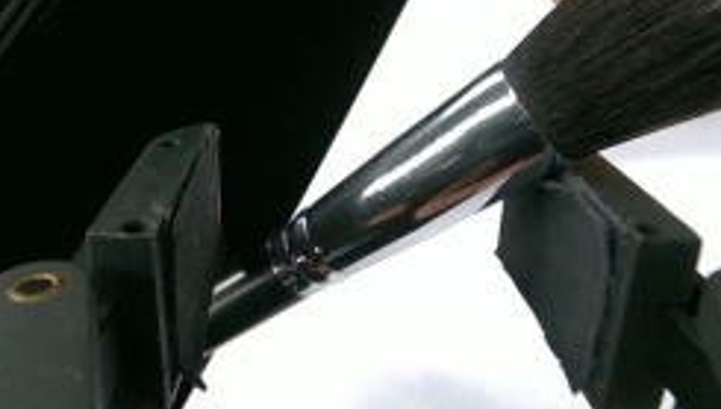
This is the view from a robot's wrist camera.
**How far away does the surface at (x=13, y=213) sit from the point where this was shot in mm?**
The surface at (x=13, y=213) lies at roughly 999 mm from the camera.

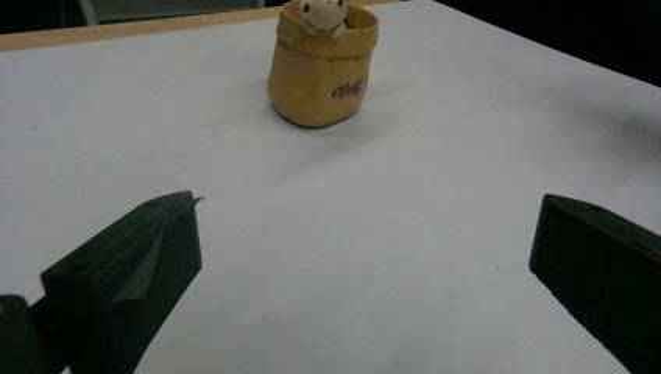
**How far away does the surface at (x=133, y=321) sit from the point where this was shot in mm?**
The surface at (x=133, y=321) lies at roughly 62 mm from the camera.

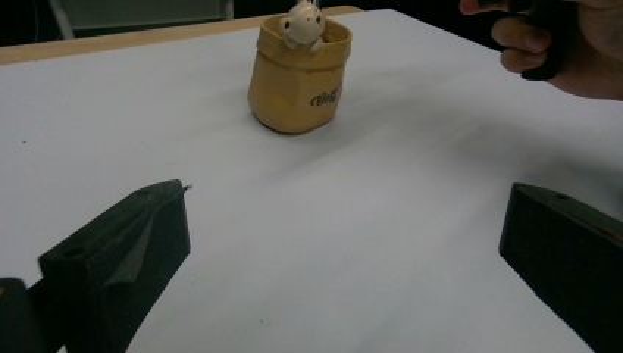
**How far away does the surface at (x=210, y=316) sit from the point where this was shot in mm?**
The surface at (x=210, y=316) lies at roughly 156 mm from the camera.

